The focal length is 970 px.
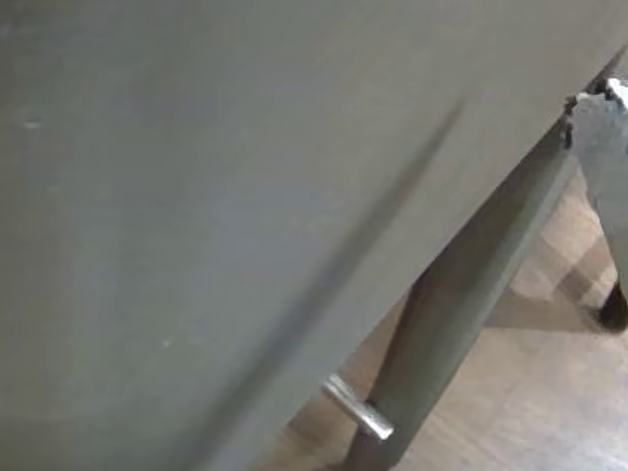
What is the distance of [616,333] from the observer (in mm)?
989

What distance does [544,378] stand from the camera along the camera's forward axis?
36.97 inches

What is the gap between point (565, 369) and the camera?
3.114ft

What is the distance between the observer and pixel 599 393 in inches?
37.04
